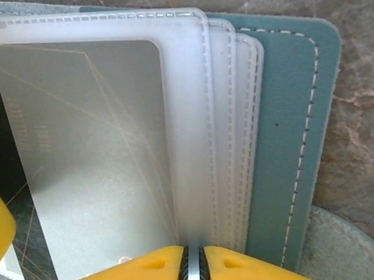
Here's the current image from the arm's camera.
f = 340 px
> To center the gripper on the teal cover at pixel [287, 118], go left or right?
right
